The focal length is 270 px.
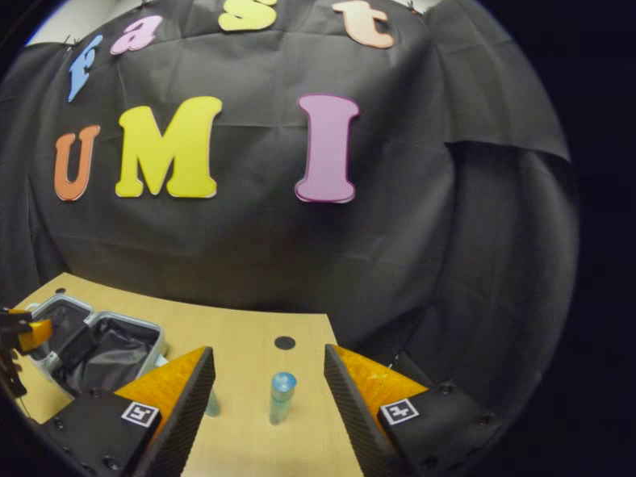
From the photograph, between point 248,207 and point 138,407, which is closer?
point 138,407

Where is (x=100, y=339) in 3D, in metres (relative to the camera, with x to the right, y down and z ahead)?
(-0.494, 0.265, 0.416)

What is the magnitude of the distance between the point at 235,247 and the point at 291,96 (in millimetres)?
506

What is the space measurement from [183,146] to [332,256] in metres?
0.549

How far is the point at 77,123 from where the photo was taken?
1.800ft

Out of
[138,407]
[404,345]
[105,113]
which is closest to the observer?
[138,407]

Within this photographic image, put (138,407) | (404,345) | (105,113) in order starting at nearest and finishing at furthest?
(138,407) < (105,113) < (404,345)

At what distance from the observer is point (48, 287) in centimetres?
56.6

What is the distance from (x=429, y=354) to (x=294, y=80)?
42.15 inches

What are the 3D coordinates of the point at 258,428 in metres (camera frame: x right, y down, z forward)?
(-0.088, 0.397, 0.361)

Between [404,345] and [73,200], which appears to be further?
[404,345]

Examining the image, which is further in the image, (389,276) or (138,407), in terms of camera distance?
(389,276)

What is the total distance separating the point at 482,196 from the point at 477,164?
11.5 centimetres

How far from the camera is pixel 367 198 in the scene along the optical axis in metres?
0.725

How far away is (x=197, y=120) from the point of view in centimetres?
61.4

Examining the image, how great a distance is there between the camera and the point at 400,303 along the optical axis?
2.723ft

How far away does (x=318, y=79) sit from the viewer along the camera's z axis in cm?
62.5

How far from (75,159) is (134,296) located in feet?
1.967

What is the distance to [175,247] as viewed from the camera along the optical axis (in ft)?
2.283

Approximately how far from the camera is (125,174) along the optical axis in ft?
2.032

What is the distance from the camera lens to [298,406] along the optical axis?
437 mm

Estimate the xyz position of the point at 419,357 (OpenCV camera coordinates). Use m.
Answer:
(0.399, 0.478, 0.843)

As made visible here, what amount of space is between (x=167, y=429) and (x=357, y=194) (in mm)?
714
